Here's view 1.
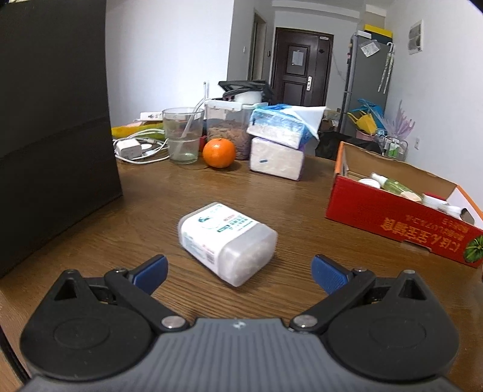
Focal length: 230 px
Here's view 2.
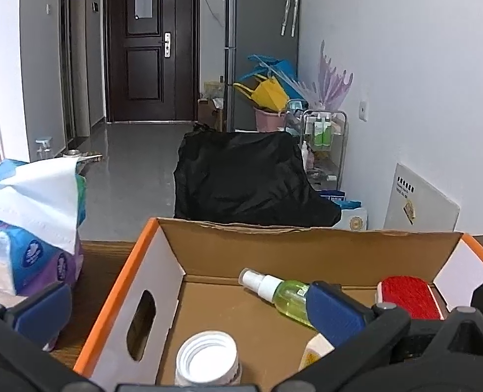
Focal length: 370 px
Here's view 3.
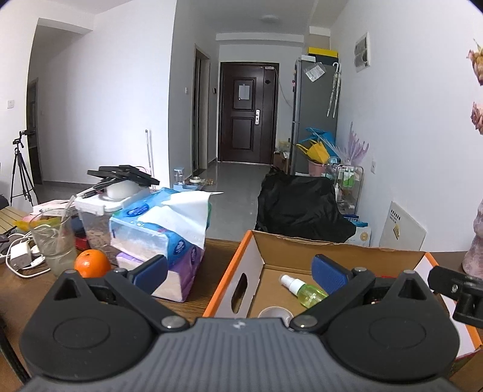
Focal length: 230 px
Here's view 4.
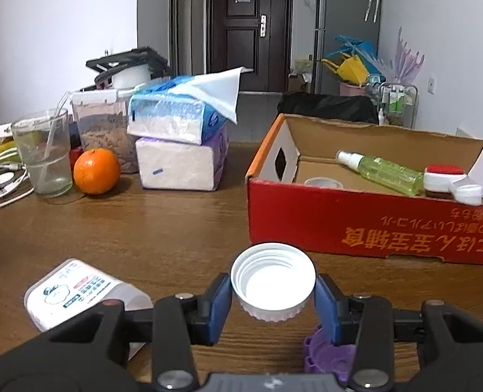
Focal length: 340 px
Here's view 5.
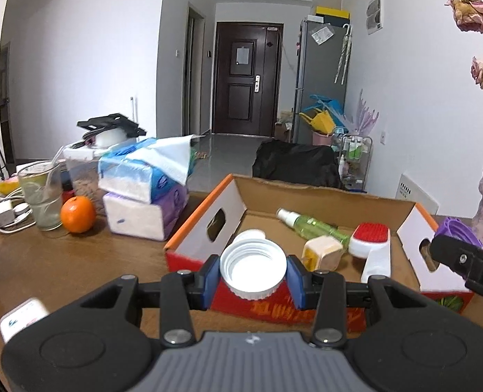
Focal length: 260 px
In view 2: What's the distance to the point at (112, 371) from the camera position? 0.19 metres
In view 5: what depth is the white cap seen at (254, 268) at 0.15 metres
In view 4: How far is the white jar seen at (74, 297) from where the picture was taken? 0.20 metres
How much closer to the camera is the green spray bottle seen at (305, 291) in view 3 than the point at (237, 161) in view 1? 0.19 metres
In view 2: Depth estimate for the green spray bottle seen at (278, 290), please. 0.32 metres
